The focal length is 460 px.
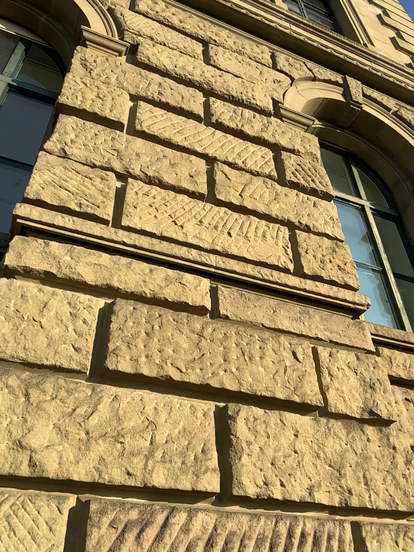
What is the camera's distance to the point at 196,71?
176 inches

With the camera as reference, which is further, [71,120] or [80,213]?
[71,120]

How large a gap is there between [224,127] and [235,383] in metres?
2.45

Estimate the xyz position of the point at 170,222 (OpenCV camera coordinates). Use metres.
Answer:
(-0.24, -0.32, 3.05)

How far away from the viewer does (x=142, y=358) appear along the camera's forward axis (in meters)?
2.32

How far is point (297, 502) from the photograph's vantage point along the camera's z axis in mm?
2232

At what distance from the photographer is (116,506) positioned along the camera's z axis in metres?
1.84

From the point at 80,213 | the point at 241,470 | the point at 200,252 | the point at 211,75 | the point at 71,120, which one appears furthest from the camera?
the point at 211,75

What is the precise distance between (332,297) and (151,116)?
6.58 ft

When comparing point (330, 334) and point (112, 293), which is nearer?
point (112, 293)

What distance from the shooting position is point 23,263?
241 centimetres

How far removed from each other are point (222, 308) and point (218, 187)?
42.4 inches

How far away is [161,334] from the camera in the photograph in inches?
96.0

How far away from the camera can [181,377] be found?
92.5 inches

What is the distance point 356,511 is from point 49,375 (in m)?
1.67

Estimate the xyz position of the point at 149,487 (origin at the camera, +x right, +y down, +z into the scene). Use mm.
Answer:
(-246, 932, 1975)

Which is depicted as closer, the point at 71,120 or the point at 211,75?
the point at 71,120

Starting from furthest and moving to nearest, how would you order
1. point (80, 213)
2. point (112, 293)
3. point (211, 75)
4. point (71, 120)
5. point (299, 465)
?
point (211, 75) > point (71, 120) > point (80, 213) > point (112, 293) > point (299, 465)

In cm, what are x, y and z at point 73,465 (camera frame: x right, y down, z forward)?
(-54, 80, 188)

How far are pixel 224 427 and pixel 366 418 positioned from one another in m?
0.97

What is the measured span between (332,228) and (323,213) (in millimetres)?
164

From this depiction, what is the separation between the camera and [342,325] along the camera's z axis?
315cm

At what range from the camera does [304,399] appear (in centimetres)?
259
